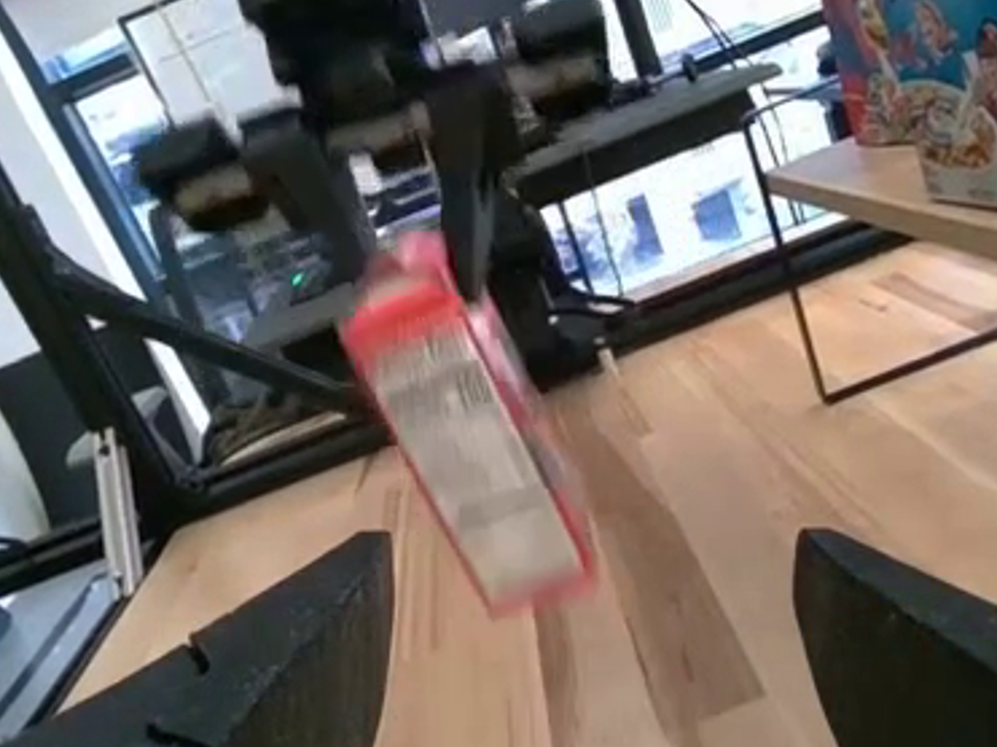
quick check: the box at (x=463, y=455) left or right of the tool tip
Left.
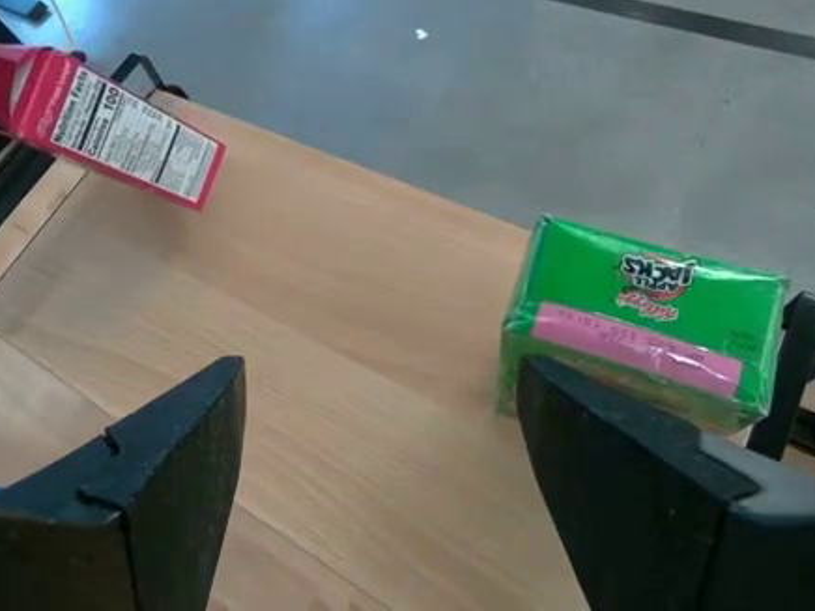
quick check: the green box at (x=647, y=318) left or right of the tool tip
Right.
